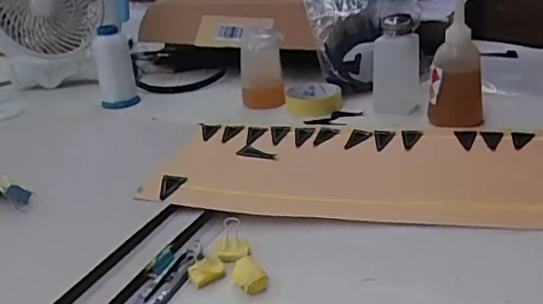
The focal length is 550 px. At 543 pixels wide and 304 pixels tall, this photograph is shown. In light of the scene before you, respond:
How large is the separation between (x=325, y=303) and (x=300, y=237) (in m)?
0.10

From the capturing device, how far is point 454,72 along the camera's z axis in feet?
2.21

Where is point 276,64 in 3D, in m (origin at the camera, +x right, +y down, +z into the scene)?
(0.008, -0.131, 0.826)

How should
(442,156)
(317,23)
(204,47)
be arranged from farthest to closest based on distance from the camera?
(204,47), (317,23), (442,156)

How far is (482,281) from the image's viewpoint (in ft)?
1.32

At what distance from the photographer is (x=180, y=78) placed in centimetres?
97.1

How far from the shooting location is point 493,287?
0.40m

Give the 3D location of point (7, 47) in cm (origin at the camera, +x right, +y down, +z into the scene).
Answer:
(-45.0, -17.9, 94.1)

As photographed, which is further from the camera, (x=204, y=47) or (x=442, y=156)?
(x=204, y=47)

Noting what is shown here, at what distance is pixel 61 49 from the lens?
96.7 cm

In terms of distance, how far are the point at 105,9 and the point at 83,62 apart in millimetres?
105

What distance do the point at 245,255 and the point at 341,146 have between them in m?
0.24

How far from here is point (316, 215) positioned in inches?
19.74

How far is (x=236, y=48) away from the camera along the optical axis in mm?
930

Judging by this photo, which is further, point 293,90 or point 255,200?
point 293,90

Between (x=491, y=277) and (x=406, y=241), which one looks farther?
(x=406, y=241)

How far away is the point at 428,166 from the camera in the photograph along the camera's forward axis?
23.90 inches

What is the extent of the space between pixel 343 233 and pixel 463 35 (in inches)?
12.85

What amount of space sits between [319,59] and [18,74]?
527 mm

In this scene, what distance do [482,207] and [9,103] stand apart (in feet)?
2.35

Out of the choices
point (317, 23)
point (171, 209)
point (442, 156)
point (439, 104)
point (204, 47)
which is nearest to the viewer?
point (171, 209)

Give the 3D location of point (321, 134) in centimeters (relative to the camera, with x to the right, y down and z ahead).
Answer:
(5.9, -2.1, 65.7)

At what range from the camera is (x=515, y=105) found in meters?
0.73
